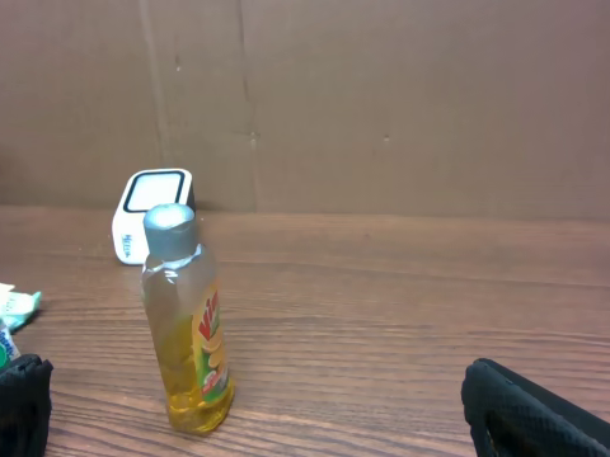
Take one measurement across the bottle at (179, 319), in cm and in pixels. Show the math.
Physical size ≈ 4.4 cm
Edges: (149, 324), (218, 313)
Size in pixels = sqrt((218 - 149)^2 + (324 - 313)^2) = 70 px
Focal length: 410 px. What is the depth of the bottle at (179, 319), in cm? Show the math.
Depth = focal length * physical size / size in pixels = 410 * 4.4 / 70 = 25.8 cm
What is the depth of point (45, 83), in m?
0.649
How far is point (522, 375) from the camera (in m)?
0.323
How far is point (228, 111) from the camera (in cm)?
60.0
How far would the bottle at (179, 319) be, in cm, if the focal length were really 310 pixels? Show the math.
Depth = focal length * physical size / size in pixels = 310 * 4.4 / 70 = 19.5 cm
